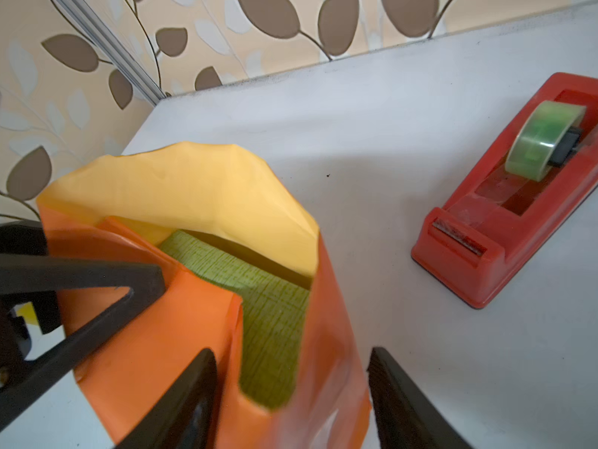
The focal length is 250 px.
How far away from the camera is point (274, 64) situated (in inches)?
19.63

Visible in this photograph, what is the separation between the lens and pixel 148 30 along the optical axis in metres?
0.528

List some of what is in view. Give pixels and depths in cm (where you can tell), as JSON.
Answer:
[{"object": "paper", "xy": [166, 350]}, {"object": "gift box", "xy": [267, 311]}, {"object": "worktop", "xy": [391, 116], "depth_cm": 31.0}]

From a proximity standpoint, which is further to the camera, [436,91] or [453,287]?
[436,91]

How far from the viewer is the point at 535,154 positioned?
0.157 m

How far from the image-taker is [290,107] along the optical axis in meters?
0.405

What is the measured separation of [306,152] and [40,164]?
1.918 ft

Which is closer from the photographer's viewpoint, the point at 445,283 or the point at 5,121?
the point at 445,283

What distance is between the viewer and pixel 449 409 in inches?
6.64

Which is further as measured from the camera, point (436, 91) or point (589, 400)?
point (436, 91)

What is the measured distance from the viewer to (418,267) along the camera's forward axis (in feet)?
0.712

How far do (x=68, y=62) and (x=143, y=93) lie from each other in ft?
0.533

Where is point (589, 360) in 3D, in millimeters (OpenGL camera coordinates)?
(173, -76, -155)

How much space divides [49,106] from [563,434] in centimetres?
84.8

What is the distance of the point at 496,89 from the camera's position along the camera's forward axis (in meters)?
0.270

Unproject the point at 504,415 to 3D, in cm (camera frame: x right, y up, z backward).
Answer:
(12.5, -10.9, -15.8)

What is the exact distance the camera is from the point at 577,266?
0.177m

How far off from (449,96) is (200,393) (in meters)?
0.349
